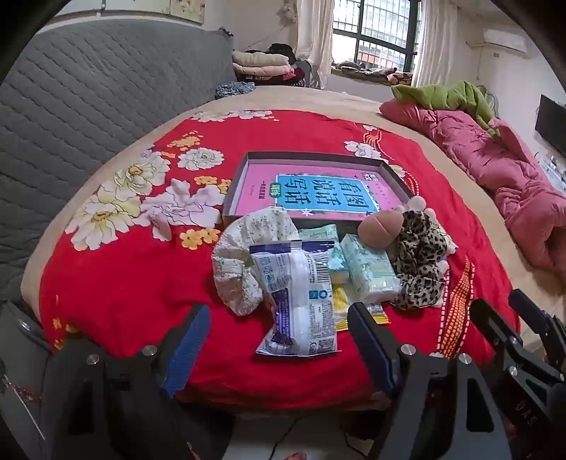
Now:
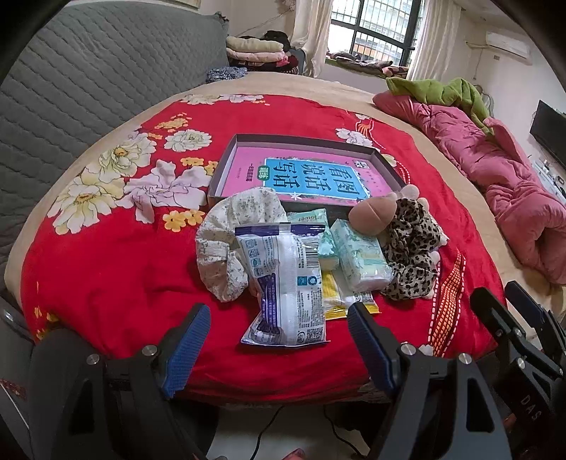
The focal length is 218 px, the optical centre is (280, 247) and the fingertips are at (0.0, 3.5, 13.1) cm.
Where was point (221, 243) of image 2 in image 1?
[237, 261]
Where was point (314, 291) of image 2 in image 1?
[325, 304]
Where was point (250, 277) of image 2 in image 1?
[264, 292]
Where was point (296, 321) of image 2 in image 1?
[309, 332]
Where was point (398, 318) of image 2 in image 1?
[407, 327]
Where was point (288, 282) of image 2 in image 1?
[301, 296]
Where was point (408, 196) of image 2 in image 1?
[415, 208]
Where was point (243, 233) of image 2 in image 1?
[257, 250]
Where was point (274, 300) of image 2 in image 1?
[287, 313]
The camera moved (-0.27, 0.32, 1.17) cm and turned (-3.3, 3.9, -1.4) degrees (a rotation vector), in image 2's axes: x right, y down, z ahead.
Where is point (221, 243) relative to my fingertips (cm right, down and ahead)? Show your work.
Same point in image 1: (237, 261)
Lens distortion: small
Corrected for the turn = (237, 261) rotated by (3.3, -3.9, 1.4) degrees = (221, 247)
Disparity in y = 247 − 243 = 4 px, too small to triangulate
Estimated depth ≈ 18.3 cm
Right of the camera ≈ -5.1 cm
Down from the camera ≈ -0.3 cm
Offset = (right, down, depth) − fingertips = (-5.1, -0.3, 18.3) − (0.0, 3.5, 13.1) = (-5.1, -3.8, 5.2) cm
Would the fingertips close on that exact spot? no
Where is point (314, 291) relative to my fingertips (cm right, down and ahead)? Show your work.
Same point in image 1: (325, 304)
Lens distortion: small
Corrected for the turn = (325, 304) rotated by (3.3, -3.9, 1.4) degrees = (308, 291)
Disparity in x = 308 − 314 = -6 px, too small to triangulate
Estimated depth ≈ 17.3 cm
Right of the camera = (x − centre x) × depth ÷ focal length = (314 − 280) × 17.3 ÷ 218 = 2.7 cm
Down from the camera = (y − centre y) × depth ÷ focal length = (291 − 247) × 17.3 ÷ 218 = 3.5 cm
Offset = (right, down, depth) − fingertips = (2.7, 3.5, 17.3) − (0.0, 3.5, 13.1) = (2.7, 0.0, 4.2) cm
Would the fingertips close on that exact spot? no
